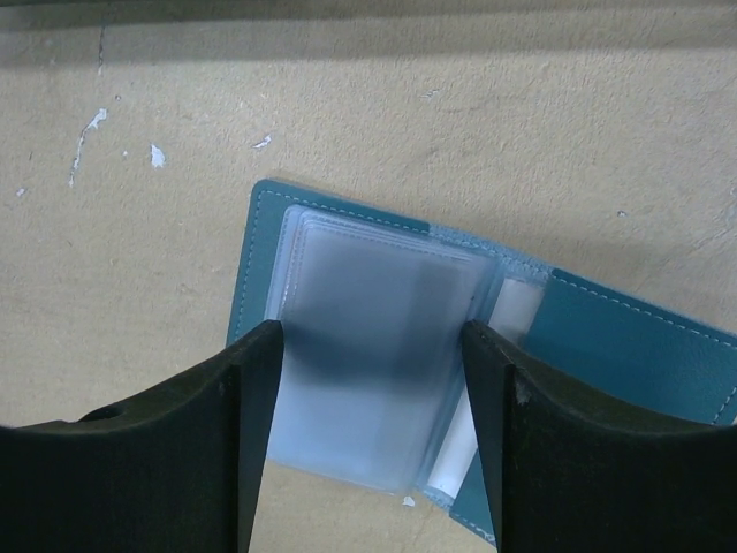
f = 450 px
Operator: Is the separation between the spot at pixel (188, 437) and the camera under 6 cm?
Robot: nope
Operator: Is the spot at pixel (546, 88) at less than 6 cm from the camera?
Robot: nope
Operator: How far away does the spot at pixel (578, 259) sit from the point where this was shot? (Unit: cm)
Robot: 15.0 cm
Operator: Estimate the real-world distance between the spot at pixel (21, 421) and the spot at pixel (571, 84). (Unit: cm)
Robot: 24.8 cm
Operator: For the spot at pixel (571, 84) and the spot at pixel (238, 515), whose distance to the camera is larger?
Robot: the spot at pixel (571, 84)
